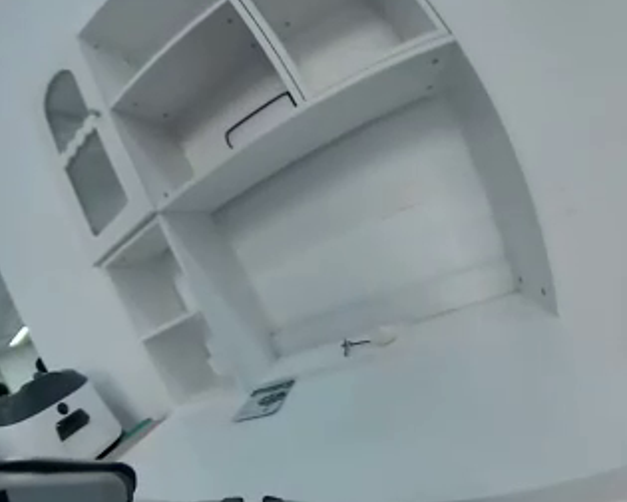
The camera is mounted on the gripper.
Of the two, the spot at pixel x=450, y=124 and the spot at pixel x=86, y=497, the farther is the spot at pixel x=450, y=124.
From where the picture was taken, the spot at pixel x=496, y=361 is about 44.3 cm away.
The distance from the camera to the spot at pixel x=311, y=351 is 84.8 cm.
